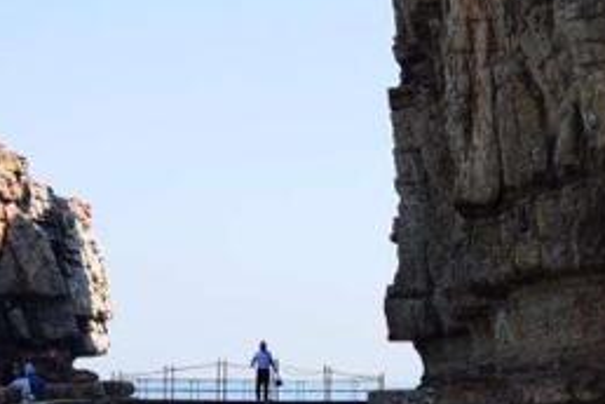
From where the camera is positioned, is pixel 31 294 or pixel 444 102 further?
pixel 31 294

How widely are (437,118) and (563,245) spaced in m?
9.88

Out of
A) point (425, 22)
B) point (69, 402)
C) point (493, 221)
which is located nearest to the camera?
point (493, 221)

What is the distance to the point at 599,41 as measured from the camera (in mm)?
19510

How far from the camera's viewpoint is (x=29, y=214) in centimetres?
5135

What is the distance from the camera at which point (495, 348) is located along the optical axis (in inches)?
929

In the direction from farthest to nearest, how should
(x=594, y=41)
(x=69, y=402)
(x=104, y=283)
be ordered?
(x=104, y=283), (x=69, y=402), (x=594, y=41)

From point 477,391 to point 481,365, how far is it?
23.0 inches

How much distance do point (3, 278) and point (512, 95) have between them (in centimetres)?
2987

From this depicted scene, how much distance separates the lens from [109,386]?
47.9 m

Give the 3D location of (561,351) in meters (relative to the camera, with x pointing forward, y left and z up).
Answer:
(20.81, -3.33, -1.92)

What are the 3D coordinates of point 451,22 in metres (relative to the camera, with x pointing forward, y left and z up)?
(22.93, -2.10, 2.54)

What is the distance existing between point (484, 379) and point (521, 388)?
4.32 meters

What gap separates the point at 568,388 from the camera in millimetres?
20141

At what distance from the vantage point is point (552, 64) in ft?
67.7

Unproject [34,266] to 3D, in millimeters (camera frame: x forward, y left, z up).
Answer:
(49567, 8311, -1994)

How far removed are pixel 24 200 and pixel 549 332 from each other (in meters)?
32.9

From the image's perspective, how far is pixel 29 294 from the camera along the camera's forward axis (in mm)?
49850

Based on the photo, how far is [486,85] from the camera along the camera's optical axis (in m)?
22.2

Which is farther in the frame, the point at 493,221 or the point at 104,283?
the point at 104,283

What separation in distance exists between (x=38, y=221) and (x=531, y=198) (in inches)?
1289

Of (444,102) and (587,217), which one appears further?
(444,102)

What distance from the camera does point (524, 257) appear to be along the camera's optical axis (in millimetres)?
20966
